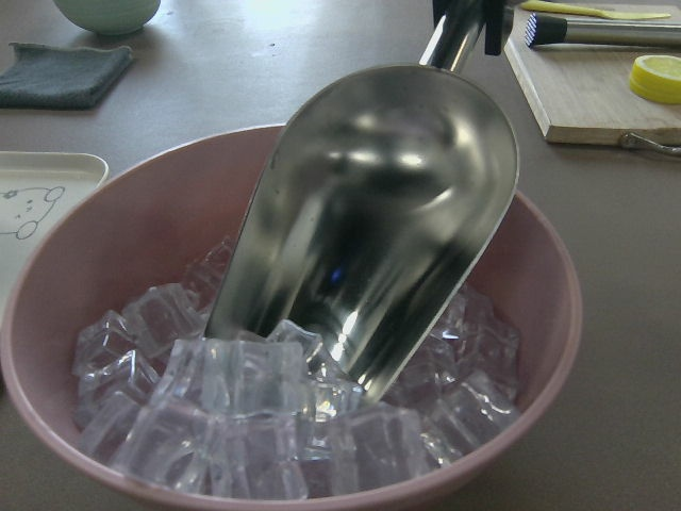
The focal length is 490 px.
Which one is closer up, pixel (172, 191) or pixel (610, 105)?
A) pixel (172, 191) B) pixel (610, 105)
A) pixel (172, 191)
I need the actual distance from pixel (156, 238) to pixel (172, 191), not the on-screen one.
26 mm.
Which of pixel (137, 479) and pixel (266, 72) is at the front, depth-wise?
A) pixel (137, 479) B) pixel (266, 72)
A) pixel (137, 479)
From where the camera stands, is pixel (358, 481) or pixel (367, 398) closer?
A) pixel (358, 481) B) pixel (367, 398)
A) pixel (358, 481)
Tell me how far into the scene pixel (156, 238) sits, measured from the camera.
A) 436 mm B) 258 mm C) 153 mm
B) 258 mm
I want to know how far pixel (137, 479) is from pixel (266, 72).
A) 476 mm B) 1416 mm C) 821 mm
A) 476 mm
